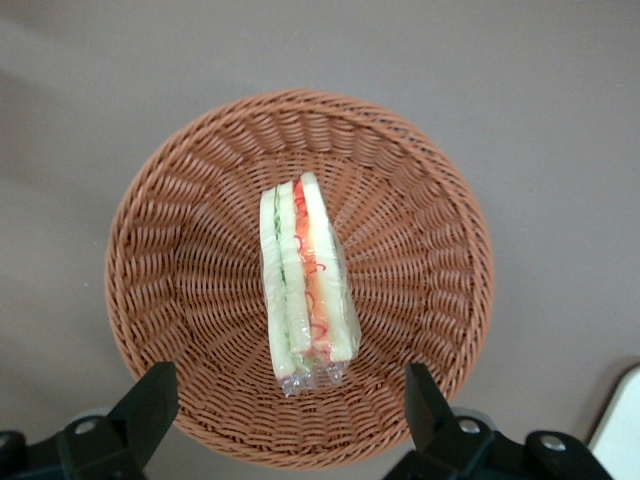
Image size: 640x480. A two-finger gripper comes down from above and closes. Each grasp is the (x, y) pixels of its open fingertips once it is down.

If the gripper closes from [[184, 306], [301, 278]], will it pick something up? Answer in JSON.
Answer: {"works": false, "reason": "finger_hits_object"}

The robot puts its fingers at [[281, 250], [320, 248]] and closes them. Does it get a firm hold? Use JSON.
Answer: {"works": false, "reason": "too_narrow"}

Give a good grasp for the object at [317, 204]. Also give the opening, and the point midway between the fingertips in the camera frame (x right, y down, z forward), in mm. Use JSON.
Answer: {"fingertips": [[254, 301], [356, 278]], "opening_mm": 66, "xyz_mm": [-11, 28, 245]}

